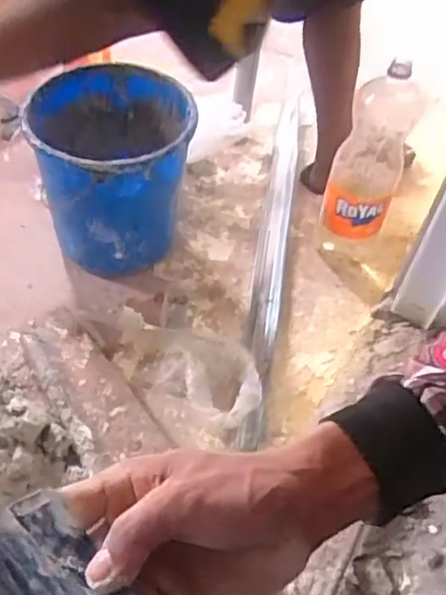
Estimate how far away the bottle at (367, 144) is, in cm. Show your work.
Edge pixels: (406, 61), (343, 248)
True span ~ 30.5 cm
Span in pixels = sqrt((406 - 343)**2 + (248 - 61)**2) = 197 px
Focal length ~ 640 px
Depth = focal length * true span / span in pixels = 640 * 30.5 / 197 = 99.1 cm
